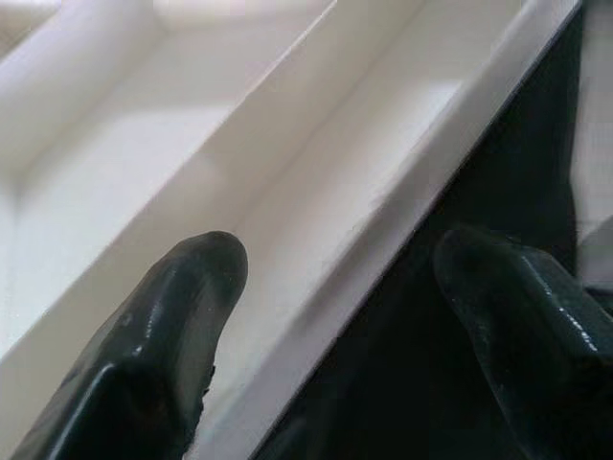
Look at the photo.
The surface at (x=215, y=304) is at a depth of 7.9 centimetres.
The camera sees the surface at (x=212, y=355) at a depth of 7.9 centimetres.
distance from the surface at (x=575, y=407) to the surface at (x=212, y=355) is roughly 6.3 centimetres
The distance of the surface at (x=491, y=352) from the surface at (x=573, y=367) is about 1.7 centimetres.
